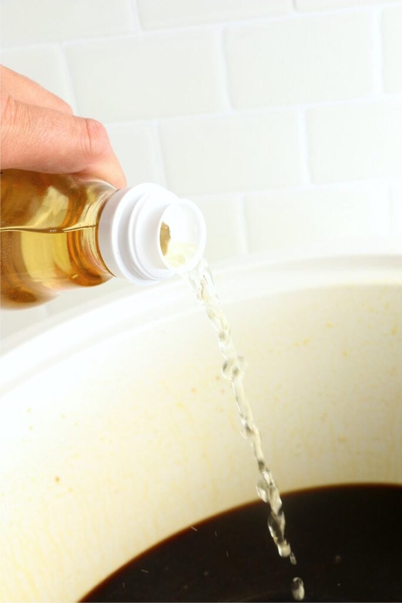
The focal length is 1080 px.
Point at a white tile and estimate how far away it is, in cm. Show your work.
Pixel: (147, 76)
Endpoints: (73, 80), (218, 72)
Size in pixels = sqrt((218 - 73)^2 + (80 - 72)^2) = 145 px
Physical size ≈ 14.5 cm
Distance from the camera = focal length * physical size / size in pixels = 1080 * 14.5 / 145 = 108.0 cm
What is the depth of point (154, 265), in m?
0.70
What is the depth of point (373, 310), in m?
0.93
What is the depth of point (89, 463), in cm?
91.5
